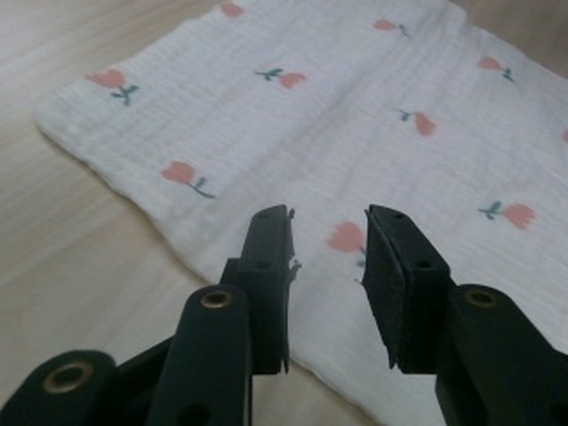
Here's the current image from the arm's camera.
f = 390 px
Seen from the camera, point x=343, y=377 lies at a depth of 15 centimetres.
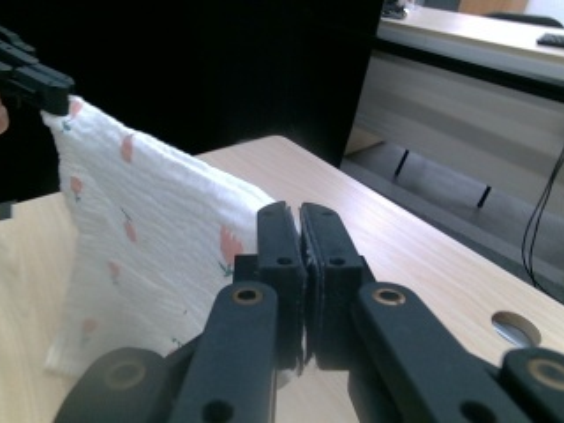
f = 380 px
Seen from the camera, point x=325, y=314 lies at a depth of 8 centimetres.
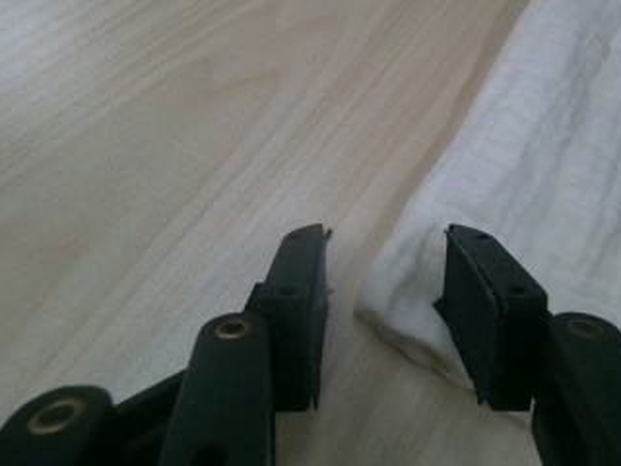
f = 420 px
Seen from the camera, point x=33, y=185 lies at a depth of 12 centimetres.
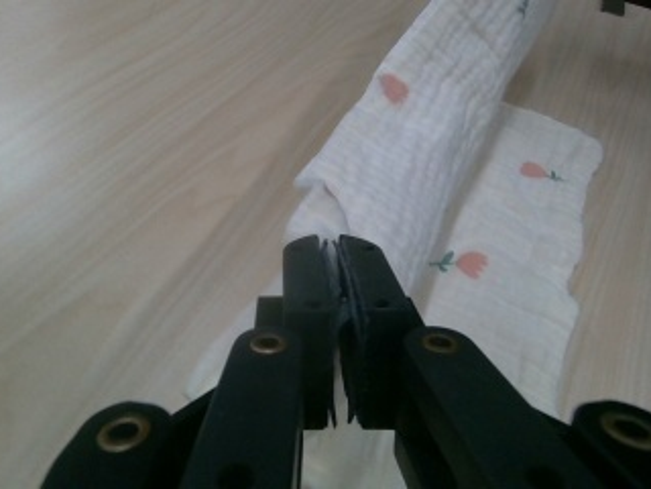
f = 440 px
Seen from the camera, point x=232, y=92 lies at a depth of 29 centimetres.
